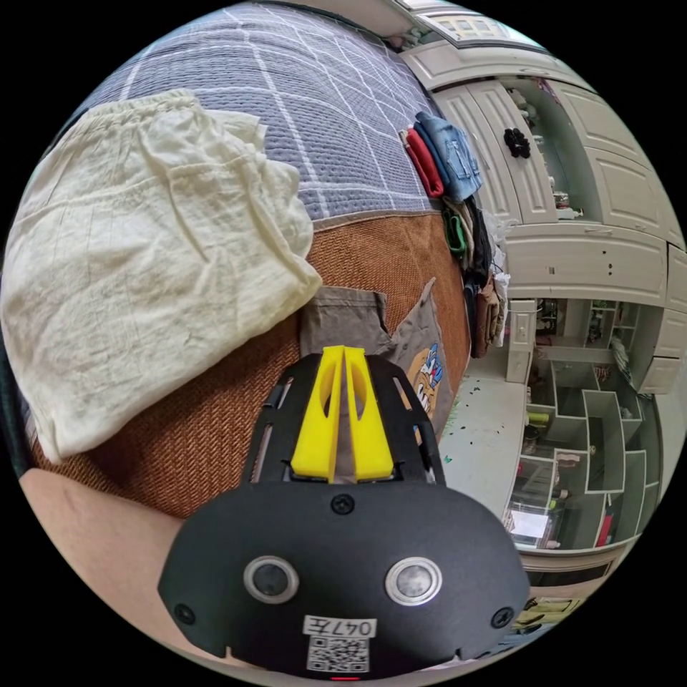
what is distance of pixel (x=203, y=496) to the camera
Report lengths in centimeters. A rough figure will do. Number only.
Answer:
21
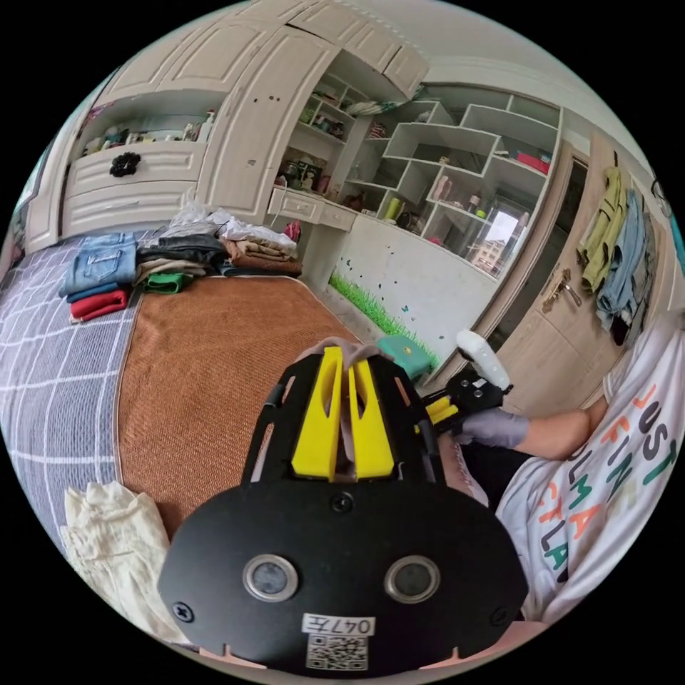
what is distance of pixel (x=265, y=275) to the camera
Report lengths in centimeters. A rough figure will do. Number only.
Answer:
147
